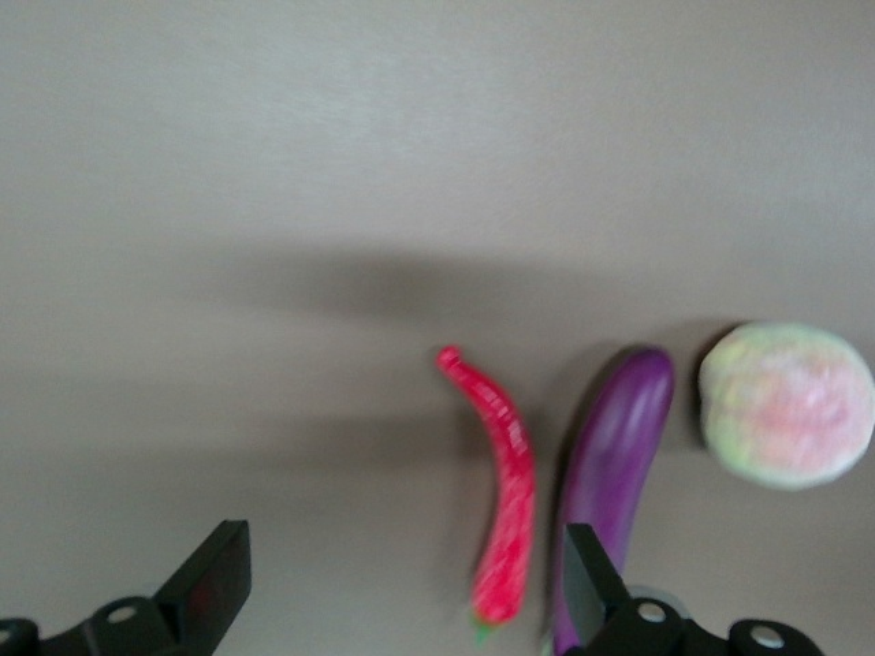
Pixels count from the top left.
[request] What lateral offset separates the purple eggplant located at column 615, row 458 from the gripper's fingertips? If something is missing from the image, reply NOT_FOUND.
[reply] Right: 9.7 cm
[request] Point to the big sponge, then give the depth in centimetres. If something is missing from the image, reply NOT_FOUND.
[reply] NOT_FOUND
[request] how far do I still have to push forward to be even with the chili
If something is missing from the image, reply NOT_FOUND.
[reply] Around 11.3 cm
